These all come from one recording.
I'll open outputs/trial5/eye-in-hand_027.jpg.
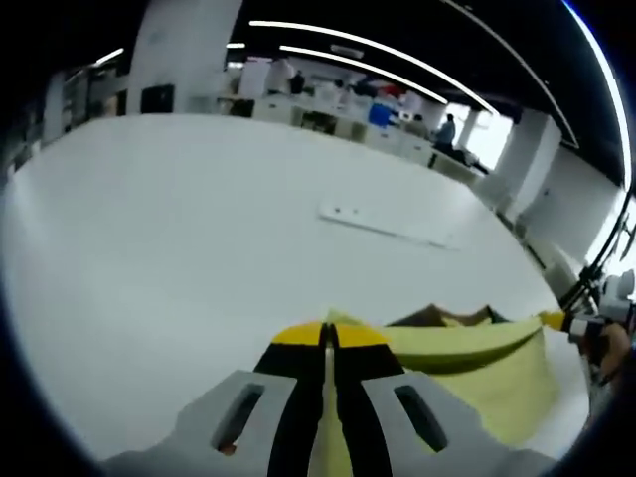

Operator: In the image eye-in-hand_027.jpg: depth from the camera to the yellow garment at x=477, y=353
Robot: Around 13.6 cm
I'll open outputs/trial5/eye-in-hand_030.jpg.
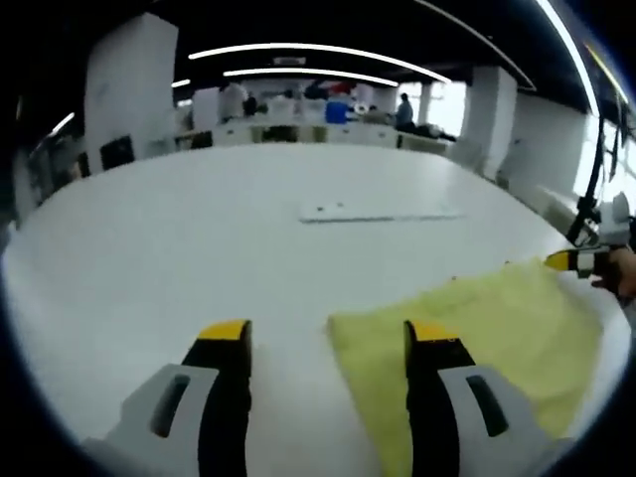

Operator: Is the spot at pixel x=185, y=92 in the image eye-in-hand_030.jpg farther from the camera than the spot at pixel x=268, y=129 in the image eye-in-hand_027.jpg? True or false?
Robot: True
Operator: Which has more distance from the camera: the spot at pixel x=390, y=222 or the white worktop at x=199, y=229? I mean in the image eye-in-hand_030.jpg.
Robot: The spot at pixel x=390, y=222
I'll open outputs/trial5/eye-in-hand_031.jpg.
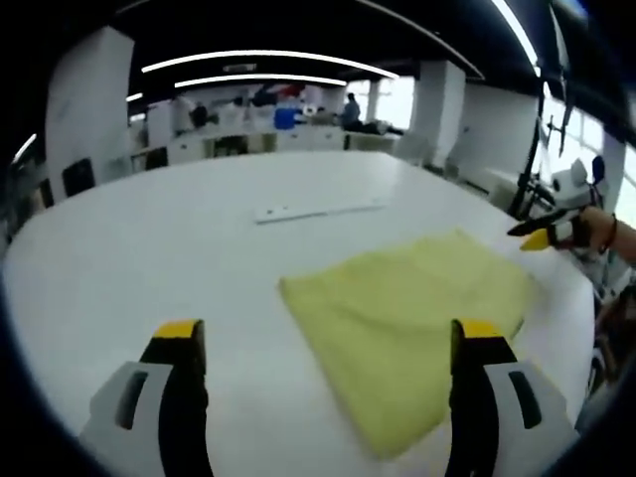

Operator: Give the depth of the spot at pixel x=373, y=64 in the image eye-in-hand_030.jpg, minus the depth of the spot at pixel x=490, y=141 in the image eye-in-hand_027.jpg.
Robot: 83.1 cm
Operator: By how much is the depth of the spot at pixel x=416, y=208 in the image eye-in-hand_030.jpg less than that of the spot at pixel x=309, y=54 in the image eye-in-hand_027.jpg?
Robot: 398.7 cm
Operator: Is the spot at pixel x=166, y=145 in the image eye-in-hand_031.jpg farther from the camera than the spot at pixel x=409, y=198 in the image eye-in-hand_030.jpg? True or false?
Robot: True
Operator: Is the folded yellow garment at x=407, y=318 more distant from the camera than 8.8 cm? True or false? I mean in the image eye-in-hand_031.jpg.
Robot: True
